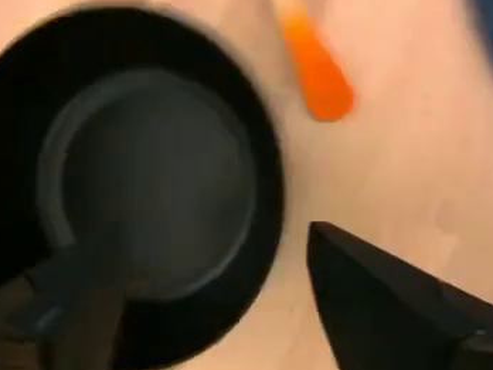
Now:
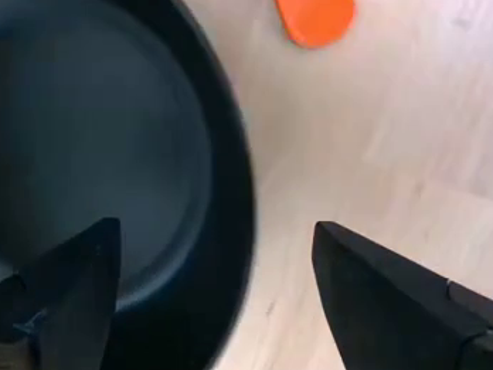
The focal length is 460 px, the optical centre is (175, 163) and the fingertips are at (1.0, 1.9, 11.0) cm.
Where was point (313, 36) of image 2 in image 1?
[325, 113]
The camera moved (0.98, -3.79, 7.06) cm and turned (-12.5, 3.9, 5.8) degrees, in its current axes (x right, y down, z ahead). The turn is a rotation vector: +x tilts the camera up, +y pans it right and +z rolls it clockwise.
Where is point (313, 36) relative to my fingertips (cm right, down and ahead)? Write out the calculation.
In image 1: (325, 113)
Lens distortion: small
With the camera's turn undone = (325, 113) rotated by (12.5, -3.9, -5.8) degrees = (287, -5)
Disparity in y = -5 − 36 = -41 px
Pixels from centre = -5 − 163 = -168 px
Depth = (focal length × move down − pixels from centre × move ahead) / disparity = (460 × (-3.79) − (-168) × 7.06) / (-41) = (-1743.4 − (-1186.08)) / (-41) = -557.32 / (-41) = 13.6 cm
Right of the camera = (x − centre x) × depth / focal length = (313 − 175) × 13.6 / 460 = 4.1 cm
Down from the camera = (y − centre y) × depth / focal length = (36 − 163) × 13.6 / 460 = -3.8 cm
From the fingertips = (right, down, depth) − fingertips = (4.1, -3.8, 13.6) − (1.0, 1.9, 11.0) = (3.1, -5.7, 2.6) cm
Between the fingers? no
